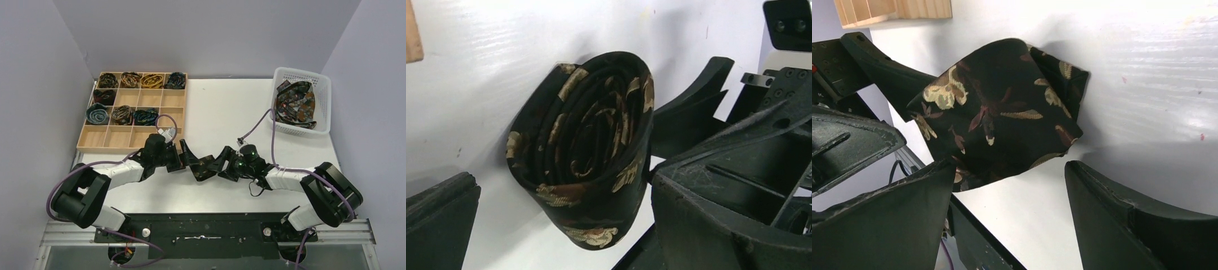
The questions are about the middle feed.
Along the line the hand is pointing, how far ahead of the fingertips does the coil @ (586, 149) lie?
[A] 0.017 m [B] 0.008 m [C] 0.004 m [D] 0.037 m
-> [D] 0.037 m
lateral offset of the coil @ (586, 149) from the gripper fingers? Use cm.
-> Right 1.3 cm.
